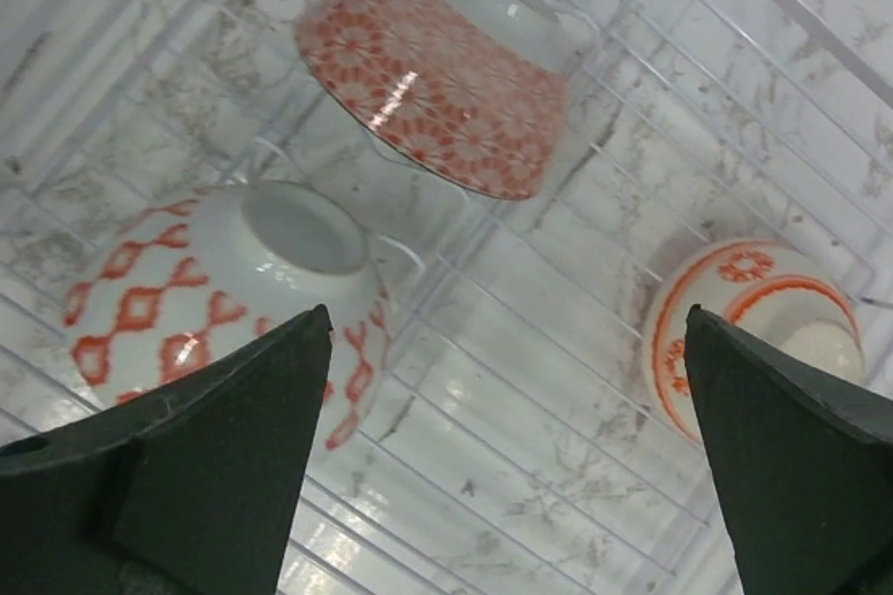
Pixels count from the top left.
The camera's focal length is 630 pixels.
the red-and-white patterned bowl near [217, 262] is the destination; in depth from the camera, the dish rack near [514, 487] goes closer
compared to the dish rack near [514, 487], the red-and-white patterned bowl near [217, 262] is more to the left in this shot.
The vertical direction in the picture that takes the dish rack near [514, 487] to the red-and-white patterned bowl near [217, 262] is up.
